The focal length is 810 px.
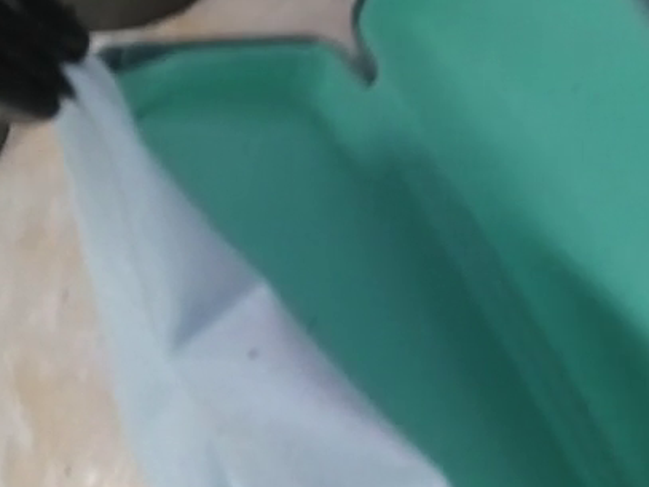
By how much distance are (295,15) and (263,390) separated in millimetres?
151

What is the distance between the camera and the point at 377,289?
0.565 ft

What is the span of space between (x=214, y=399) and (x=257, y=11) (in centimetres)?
15.7

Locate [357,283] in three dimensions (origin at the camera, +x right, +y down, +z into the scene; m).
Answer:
(0.007, 0.008, 0.173)

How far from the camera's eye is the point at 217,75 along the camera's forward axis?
0.193 metres

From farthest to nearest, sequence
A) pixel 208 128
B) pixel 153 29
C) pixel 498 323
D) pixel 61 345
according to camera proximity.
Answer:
1. pixel 153 29
2. pixel 61 345
3. pixel 208 128
4. pixel 498 323

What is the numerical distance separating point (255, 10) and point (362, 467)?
0.169 metres

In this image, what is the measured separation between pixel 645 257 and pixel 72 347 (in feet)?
0.496

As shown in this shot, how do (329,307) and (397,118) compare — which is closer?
(329,307)

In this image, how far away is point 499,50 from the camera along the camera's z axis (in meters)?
0.177

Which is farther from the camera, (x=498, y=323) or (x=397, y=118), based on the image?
(x=397, y=118)

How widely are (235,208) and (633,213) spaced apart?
0.272 feet

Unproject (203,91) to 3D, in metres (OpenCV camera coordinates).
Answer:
(-0.029, -0.036, 0.192)

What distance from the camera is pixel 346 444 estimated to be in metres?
0.100

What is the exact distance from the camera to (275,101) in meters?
0.199

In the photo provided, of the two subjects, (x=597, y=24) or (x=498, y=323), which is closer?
(x=597, y=24)

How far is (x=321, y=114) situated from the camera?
200 mm

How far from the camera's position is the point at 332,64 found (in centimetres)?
20.3

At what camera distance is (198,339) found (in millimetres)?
107

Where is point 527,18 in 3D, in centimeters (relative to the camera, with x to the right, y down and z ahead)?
(4.2, -4.8, 16.7)

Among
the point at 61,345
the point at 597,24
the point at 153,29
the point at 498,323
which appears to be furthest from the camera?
the point at 153,29

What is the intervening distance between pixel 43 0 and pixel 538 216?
114mm

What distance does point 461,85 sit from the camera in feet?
0.612
